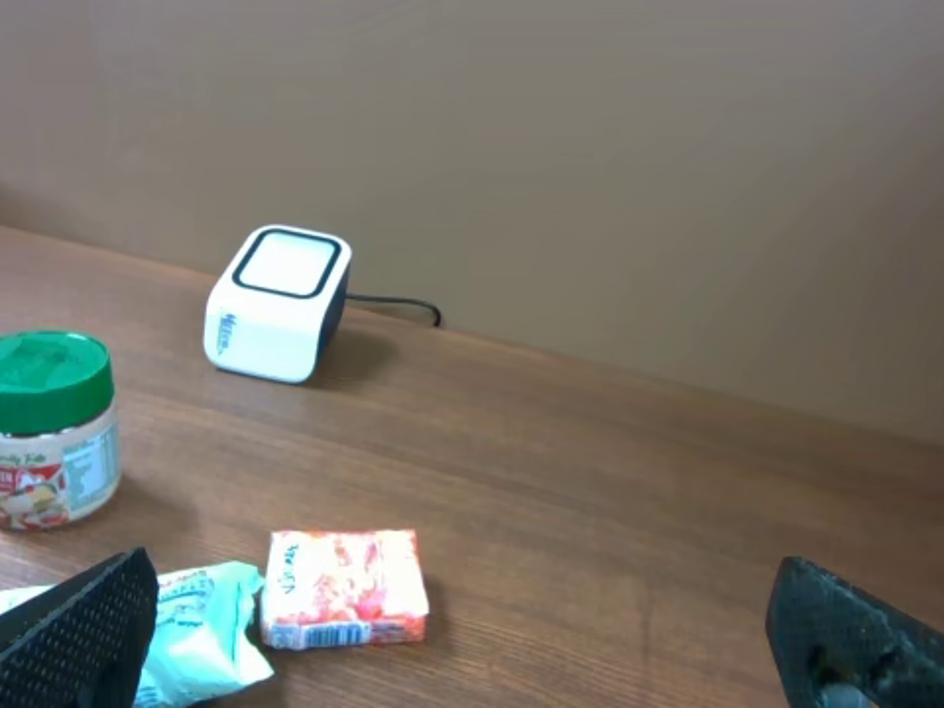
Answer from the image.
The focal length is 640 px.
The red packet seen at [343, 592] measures 5 centimeters across.
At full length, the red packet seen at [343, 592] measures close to 7 centimeters.
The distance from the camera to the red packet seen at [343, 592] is 29 centimeters.
